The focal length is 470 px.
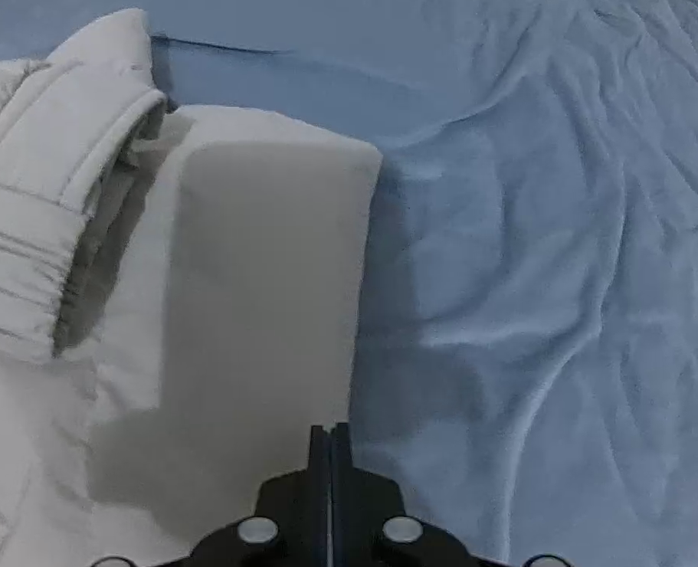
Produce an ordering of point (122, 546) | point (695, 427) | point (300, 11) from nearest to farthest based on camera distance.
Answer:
point (122, 546), point (695, 427), point (300, 11)

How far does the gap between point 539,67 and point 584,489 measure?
27.6cm

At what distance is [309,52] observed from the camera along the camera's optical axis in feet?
0.992

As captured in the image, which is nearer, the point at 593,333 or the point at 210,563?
the point at 210,563

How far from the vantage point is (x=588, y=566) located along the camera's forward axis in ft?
0.495

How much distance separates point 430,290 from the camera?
0.212 metres

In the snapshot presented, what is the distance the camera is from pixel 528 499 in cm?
16.6

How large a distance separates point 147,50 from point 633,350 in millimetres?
315

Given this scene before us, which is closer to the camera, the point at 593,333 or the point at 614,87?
the point at 593,333

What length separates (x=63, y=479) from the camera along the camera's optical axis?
0.420 ft

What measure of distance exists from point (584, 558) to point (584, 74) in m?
0.314

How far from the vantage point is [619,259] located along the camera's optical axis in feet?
0.725

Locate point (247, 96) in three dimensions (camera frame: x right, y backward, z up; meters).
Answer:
(-0.063, -0.280, 0.120)

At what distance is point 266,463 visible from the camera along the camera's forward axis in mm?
136

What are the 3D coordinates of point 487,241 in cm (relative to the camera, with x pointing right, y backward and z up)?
(6.8, -22.5, 2.1)

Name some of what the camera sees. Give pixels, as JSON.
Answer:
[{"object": "grey jacket", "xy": [18, 300]}]

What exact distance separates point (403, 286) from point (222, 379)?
0.099 metres

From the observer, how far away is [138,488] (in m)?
0.129
